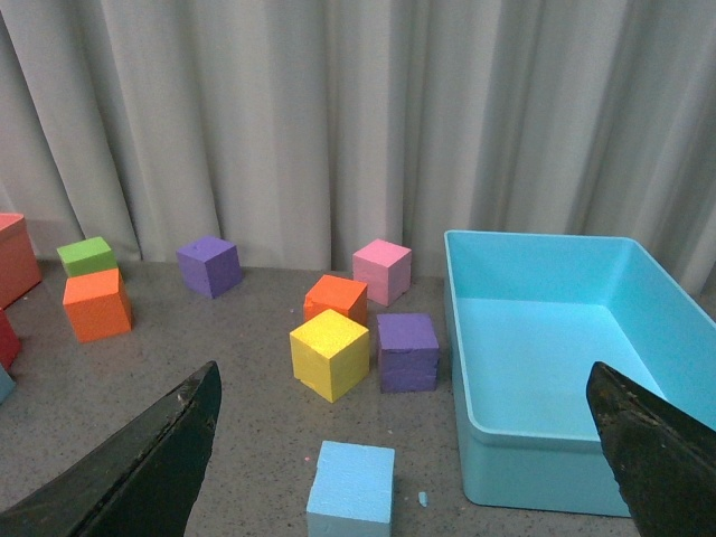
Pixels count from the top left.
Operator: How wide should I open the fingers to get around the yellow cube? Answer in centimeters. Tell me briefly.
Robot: Measured across, the yellow cube comes to 9.3 centimeters.
